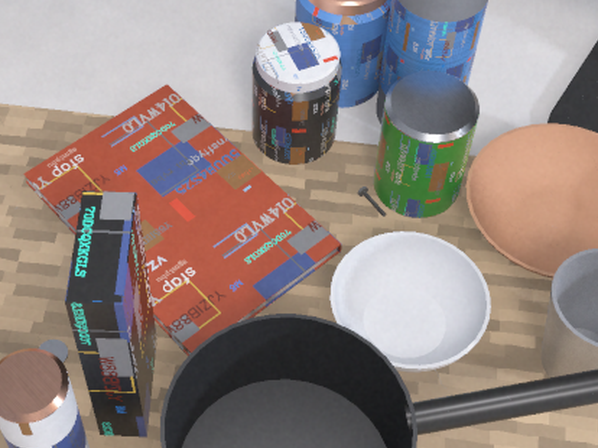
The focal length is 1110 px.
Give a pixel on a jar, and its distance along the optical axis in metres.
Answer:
(350,10), 0.916 metres

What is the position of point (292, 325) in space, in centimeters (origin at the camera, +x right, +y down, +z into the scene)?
(-0.5, 7.2, 79.1)

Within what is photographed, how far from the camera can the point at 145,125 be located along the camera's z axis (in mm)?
983

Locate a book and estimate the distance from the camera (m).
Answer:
(191,214), 0.929 m

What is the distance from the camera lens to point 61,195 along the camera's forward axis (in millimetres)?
935

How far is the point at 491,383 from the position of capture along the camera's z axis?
0.864 metres

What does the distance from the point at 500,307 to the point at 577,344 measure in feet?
0.384

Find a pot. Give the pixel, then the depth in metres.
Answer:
(321,442), 0.826 metres

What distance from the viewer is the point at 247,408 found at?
839mm

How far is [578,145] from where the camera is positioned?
3.172 feet

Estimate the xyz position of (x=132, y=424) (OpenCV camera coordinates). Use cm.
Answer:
(-12.2, 14.6, 80.7)

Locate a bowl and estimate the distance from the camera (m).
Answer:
(412, 299), 0.900 m

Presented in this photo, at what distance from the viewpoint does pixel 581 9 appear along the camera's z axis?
1101mm

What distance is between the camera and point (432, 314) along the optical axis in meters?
0.893

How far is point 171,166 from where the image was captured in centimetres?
95.7
